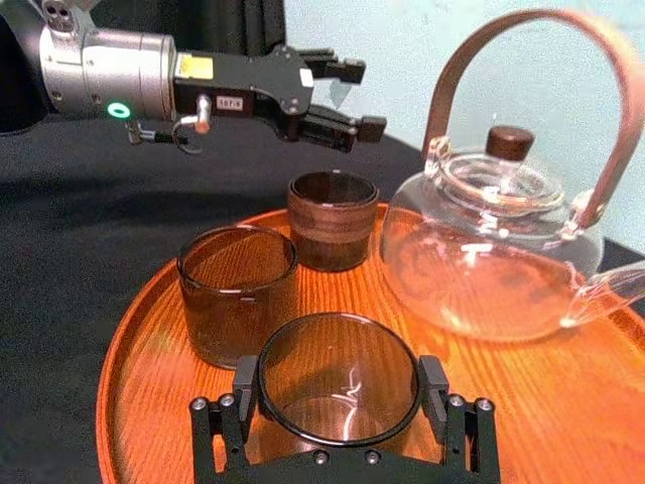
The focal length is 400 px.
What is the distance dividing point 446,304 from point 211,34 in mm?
868

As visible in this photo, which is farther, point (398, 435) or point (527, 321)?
point (527, 321)

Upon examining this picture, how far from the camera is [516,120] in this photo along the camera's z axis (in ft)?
1.54

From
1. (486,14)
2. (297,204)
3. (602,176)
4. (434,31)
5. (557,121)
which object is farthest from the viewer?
(434,31)

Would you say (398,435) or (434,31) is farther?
(434,31)

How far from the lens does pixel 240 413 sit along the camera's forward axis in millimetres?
151

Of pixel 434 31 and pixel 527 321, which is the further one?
pixel 434 31

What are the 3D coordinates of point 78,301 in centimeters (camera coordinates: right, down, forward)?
(-17.5, 3.8, 27.9)

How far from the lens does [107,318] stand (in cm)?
26.6

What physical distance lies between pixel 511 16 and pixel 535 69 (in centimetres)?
26.0

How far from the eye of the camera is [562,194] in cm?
23.9

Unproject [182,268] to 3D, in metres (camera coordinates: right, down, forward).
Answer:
(-0.076, 0.011, 0.212)

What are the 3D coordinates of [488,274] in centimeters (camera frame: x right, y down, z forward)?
(9.9, 1.6, 24.0)

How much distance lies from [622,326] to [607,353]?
0.03m

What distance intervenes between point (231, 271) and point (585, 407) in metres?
0.22

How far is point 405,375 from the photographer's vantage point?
17.5 cm

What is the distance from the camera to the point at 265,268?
265 millimetres

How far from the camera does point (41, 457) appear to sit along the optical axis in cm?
18.6

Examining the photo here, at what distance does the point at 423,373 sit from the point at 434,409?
0.02m

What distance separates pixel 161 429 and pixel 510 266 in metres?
0.21

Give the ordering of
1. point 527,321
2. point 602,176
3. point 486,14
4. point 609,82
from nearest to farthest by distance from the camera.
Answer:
point 602,176
point 527,321
point 609,82
point 486,14

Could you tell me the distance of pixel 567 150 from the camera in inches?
16.86

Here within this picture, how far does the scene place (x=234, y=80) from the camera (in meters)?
0.29
